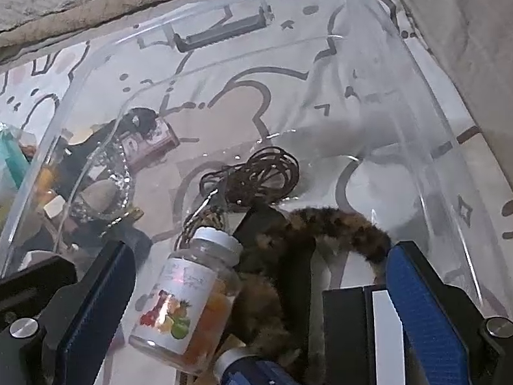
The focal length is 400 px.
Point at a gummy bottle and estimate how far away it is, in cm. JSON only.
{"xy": [188, 302], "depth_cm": 27.6}
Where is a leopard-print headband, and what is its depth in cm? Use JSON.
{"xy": [325, 227], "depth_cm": 35.6}
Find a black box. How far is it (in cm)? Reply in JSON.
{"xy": [363, 377], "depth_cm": 19.0}
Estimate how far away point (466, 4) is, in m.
0.554
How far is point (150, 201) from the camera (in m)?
0.486
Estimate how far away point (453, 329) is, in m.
0.076
